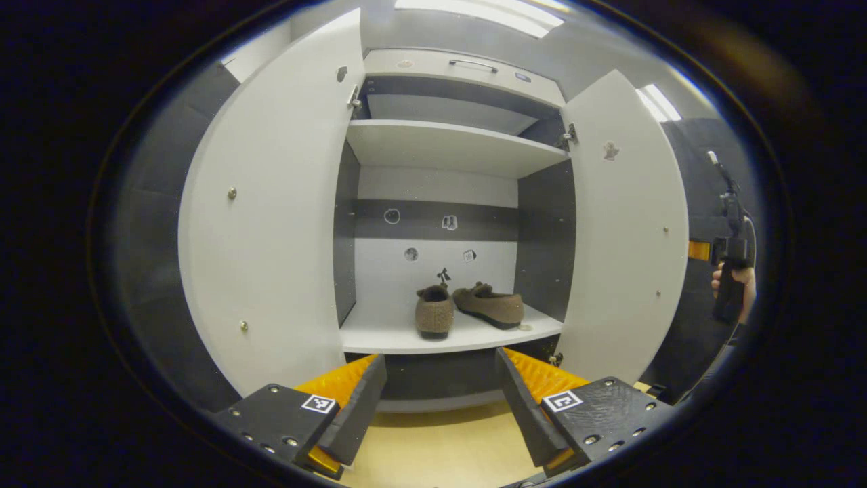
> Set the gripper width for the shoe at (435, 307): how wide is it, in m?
0.07 m
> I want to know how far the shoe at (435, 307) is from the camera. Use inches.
16 in
